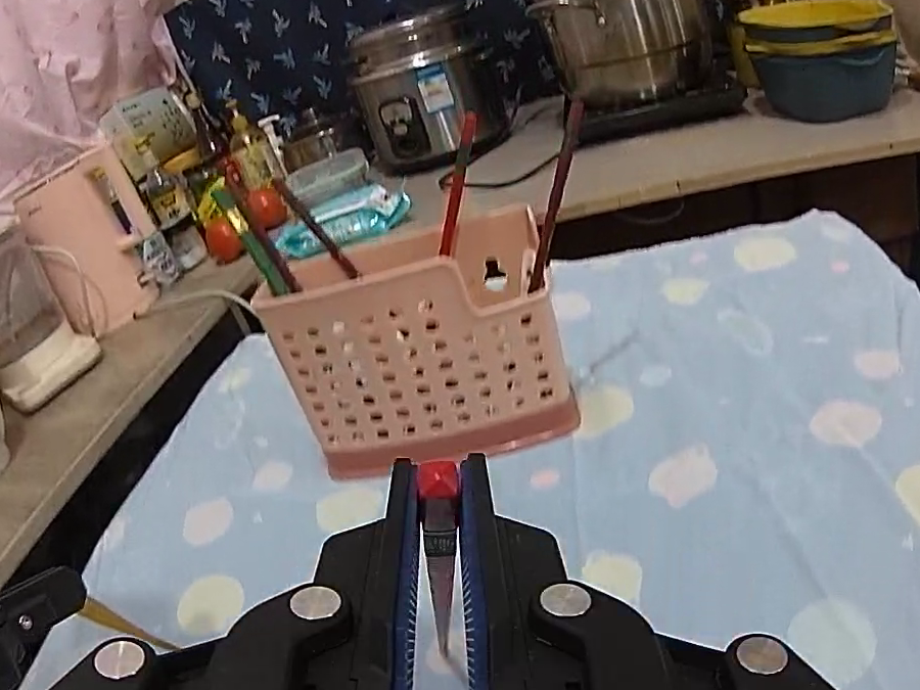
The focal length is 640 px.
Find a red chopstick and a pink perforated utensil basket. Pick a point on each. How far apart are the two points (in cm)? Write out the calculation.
Red chopstick: at (577, 112), depth ~ 38.8 cm
Pink perforated utensil basket: at (428, 357), depth ~ 39.7 cm
Difference in the image plane ~ 18.4 cm
Depth difference = 39.7 - 38.8 = 0.9 cm
Straight-line distance = sqrt(difference in the image plane**2 + depth difference**2) = sqrt(18.4**2 + 0.9**2) = 18.4 cm
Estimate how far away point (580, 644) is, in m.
0.069
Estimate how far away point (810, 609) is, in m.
0.241
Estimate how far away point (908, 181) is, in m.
0.705
